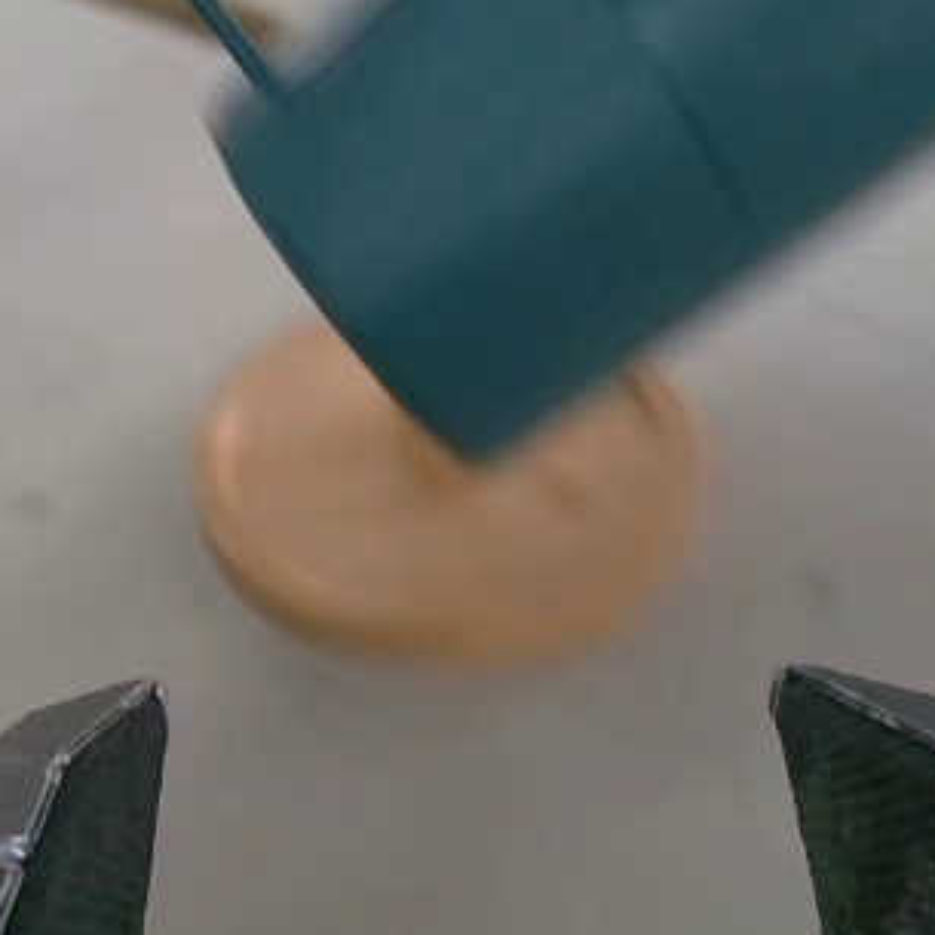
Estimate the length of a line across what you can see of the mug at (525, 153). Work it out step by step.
Actual size ≈ 10.9 cm
Opposite edges: (222, 153), (918, 153)
Size in pixels = 918 - 222 = 696 px
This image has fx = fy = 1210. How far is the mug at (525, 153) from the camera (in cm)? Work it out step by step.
Distance = focal length * actual size / size in pixels = 1210 * 10.9 / 696 = 18.9 cm
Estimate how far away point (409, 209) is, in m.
0.18
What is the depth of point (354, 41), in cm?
18.6
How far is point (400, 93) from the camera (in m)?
0.18
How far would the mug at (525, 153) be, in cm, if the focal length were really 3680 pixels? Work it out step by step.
Distance = focal length * actual size / size in pixels = 3680 * 10.9 / 696 = 57.6 cm
